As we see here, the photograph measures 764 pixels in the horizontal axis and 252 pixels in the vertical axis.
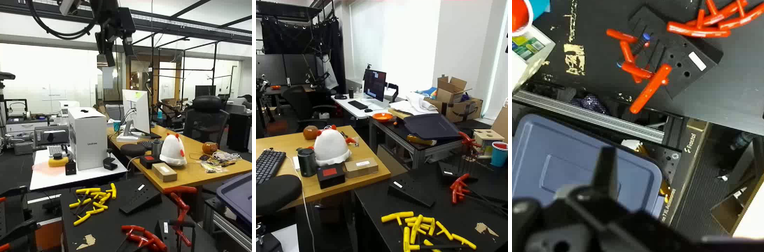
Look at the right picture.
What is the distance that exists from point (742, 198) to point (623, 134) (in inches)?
37.84

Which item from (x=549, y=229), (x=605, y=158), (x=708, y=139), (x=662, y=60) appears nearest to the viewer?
(x=549, y=229)

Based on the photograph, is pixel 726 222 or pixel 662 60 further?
pixel 726 222

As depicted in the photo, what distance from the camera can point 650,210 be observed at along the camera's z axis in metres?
0.830

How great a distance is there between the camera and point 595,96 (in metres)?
0.892

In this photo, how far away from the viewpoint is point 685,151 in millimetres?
1004

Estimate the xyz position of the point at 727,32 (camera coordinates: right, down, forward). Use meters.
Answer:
(0.183, -0.192, 0.723)

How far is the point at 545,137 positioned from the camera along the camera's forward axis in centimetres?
83.6

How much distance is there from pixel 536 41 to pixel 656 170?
1.293 feet

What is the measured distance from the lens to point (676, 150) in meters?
0.828

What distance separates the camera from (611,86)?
2.830 feet

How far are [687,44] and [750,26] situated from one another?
0.132m

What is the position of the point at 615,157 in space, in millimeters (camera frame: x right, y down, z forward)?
(-9, 13, 149)

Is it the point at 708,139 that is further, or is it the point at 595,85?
the point at 708,139

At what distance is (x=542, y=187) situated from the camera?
0.876 metres

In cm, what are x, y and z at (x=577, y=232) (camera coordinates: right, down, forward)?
(-1.9, 3.4, 11.3)

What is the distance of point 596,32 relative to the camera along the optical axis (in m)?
0.798

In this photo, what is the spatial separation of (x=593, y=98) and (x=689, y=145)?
0.301 metres

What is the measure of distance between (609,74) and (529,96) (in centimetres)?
20.1

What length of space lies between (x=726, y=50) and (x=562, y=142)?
42.4cm

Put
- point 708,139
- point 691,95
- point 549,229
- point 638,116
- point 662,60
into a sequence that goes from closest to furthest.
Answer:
point 549,229
point 662,60
point 691,95
point 638,116
point 708,139

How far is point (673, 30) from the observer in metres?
0.714

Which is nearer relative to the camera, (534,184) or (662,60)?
(662,60)
